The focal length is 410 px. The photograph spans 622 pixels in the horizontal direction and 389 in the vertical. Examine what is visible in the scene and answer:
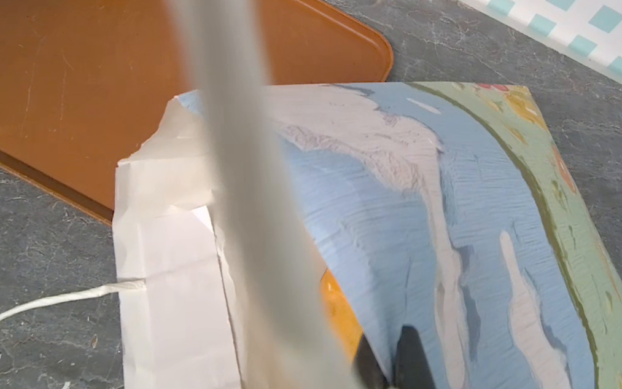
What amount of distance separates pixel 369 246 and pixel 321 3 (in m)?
0.372

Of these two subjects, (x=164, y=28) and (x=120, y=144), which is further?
(x=164, y=28)

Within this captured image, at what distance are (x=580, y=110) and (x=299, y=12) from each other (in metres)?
0.334

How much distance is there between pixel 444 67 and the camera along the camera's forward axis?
1.384 feet

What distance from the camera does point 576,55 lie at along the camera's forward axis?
0.471m

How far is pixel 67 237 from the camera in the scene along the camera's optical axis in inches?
13.57

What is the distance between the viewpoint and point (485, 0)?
0.478m

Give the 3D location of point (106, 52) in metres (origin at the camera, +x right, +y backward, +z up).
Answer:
(-0.175, -0.387, 0.120)

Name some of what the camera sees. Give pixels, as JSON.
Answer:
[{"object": "cord handle", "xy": [220, 26]}]

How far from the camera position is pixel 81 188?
0.352m

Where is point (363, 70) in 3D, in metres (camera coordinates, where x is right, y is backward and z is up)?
(0.054, -0.405, 0.118)

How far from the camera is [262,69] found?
1.291 feet

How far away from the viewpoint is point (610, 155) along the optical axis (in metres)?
0.403

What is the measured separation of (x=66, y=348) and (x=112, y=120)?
0.514 ft

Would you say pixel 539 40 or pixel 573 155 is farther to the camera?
pixel 539 40

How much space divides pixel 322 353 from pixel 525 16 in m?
0.524

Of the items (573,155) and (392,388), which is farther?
(573,155)

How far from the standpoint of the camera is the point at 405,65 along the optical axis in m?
0.417
